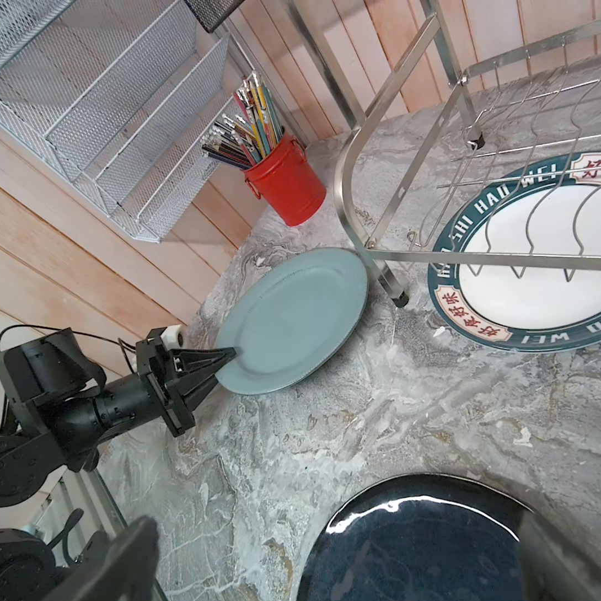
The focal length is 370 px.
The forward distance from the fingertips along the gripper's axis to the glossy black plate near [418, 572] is 8.8 centimeters.
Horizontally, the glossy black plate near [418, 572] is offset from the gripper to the right.
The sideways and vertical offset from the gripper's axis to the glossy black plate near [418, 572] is 5.7 centimeters to the right and 16.1 centimeters down.
